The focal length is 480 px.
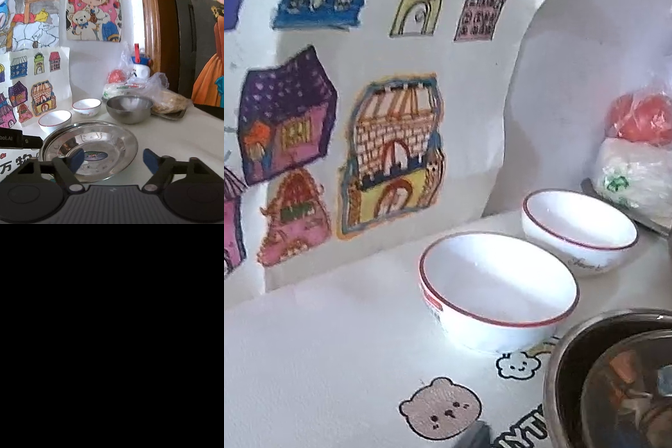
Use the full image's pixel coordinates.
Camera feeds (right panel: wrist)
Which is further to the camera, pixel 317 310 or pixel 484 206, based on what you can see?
pixel 484 206

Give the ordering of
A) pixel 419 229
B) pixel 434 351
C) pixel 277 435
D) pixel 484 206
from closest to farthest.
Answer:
1. pixel 277 435
2. pixel 434 351
3. pixel 419 229
4. pixel 484 206

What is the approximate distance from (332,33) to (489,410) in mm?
210

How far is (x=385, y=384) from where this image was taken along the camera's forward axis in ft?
0.737

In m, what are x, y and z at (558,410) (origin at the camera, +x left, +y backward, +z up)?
(-0.044, -0.182, -0.076)

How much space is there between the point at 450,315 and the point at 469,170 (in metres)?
0.150

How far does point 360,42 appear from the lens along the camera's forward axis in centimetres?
25.4

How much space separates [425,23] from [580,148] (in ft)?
0.782

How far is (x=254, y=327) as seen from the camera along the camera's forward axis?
24.8 cm

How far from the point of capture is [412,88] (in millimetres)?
295

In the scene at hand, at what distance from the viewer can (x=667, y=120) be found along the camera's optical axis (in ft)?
1.401

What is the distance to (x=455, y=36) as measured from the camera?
0.980 feet

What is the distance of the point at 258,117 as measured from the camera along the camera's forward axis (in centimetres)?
23.0

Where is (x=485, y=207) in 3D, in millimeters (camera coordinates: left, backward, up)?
(-31, -399, 14)

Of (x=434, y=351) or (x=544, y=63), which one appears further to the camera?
(x=544, y=63)

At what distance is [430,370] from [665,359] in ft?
0.408

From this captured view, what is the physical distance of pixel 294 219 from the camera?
272mm
